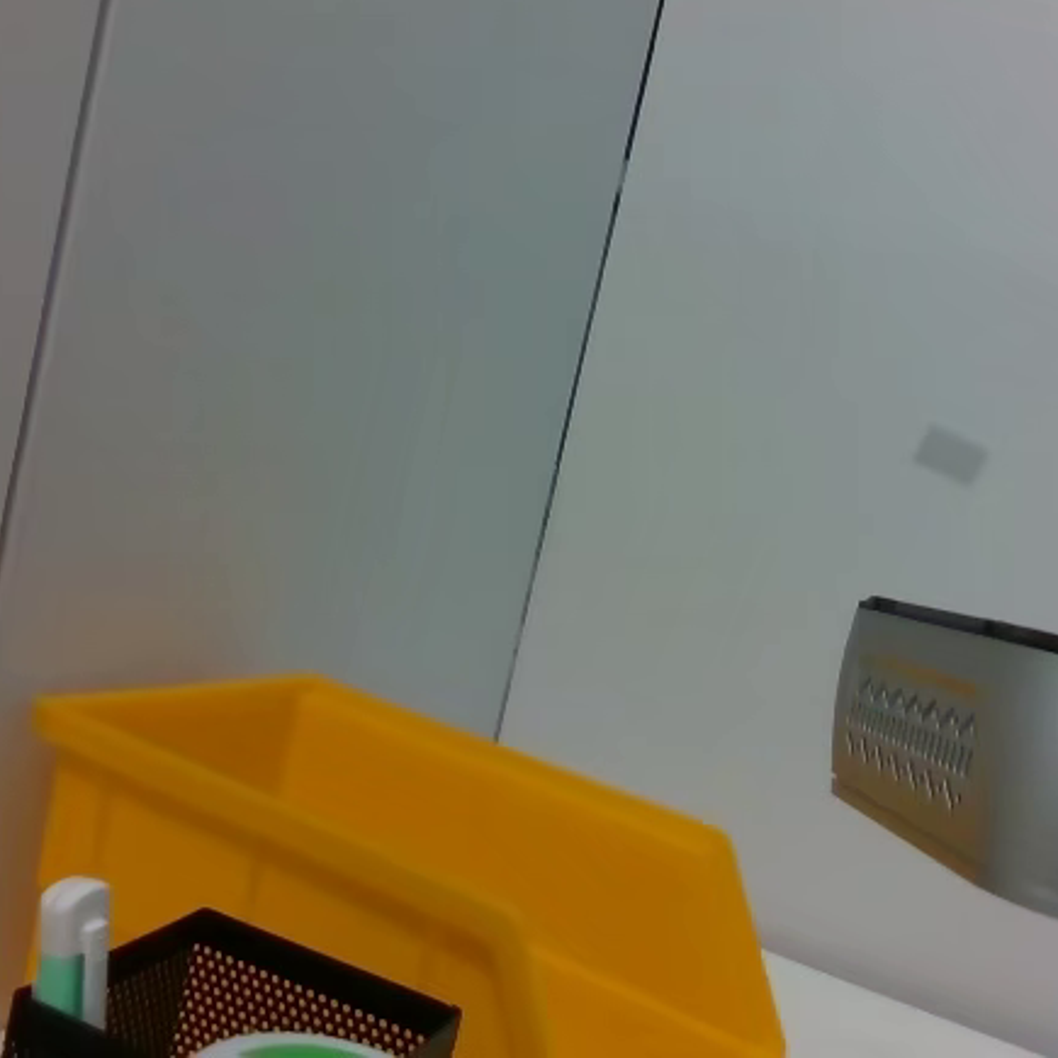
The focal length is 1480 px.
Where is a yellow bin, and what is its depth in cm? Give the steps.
Pixel: (173, 772)
Opposite edges: (58, 751), (771, 1002)
Span in pixels = sqrt((771 - 58)^2 + (1002 - 751)^2) = 756 px
Real span ≈ 24.1 cm
Distance from the camera = focal length * real span / span in pixels = 1480 * 24.1 / 756 = 47.2 cm
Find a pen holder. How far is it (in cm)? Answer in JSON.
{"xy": [212, 978], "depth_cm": 36.2}
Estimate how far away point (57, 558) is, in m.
0.48
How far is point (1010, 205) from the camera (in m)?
0.72
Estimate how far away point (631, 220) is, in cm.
80.0
